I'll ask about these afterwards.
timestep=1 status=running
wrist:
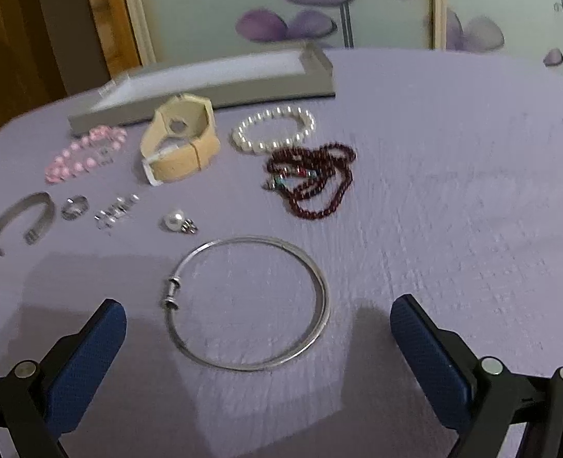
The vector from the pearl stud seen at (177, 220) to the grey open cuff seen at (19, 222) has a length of 15.7 centimeters.
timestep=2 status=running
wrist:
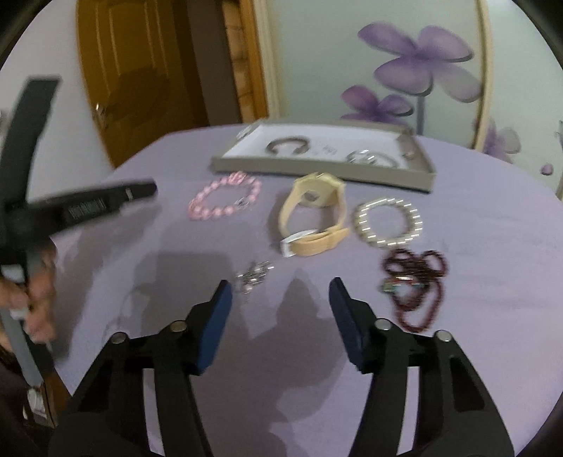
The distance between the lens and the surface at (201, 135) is 48.2 centimeters.
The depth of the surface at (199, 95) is 154.5 centimeters.
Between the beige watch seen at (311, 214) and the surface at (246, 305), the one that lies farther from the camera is the beige watch seen at (311, 214).
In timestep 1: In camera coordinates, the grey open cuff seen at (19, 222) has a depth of 19.3 centimeters.
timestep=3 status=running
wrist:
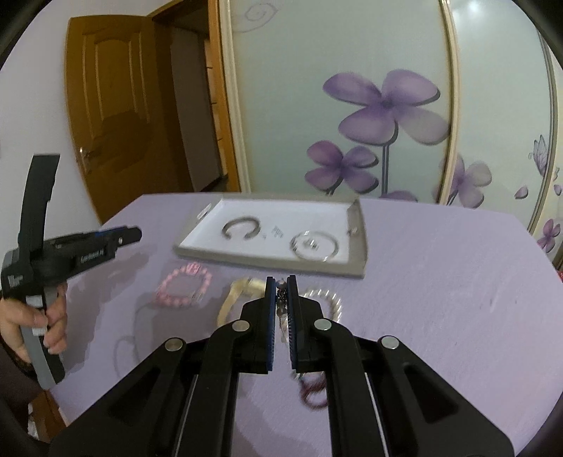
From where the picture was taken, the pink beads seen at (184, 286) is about 27.6 centimeters away.
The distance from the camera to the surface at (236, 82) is 64.8 centimeters.
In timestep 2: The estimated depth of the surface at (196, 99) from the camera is 151.7 centimeters.
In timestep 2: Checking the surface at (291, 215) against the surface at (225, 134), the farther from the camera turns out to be the surface at (225, 134).
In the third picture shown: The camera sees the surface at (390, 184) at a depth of 73.8 centimeters.
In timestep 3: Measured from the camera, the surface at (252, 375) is 17.3 centimeters away.
